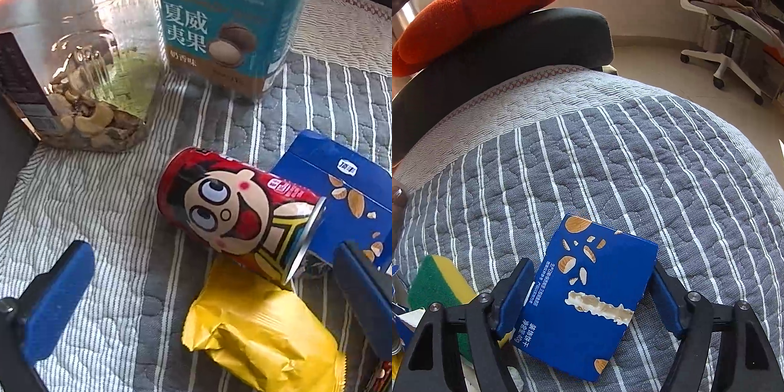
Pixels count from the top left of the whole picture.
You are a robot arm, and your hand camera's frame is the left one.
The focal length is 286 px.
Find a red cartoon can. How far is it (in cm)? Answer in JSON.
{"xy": [239, 215], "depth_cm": 13.2}
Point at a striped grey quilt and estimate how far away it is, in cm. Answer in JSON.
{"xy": [114, 206], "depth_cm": 18.6}
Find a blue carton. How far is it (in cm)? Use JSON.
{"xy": [346, 192], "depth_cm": 16.7}
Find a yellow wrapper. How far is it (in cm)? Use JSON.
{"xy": [262, 349], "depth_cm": 12.5}
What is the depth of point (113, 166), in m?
0.197
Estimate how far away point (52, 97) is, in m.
0.151
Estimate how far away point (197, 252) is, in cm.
18.0
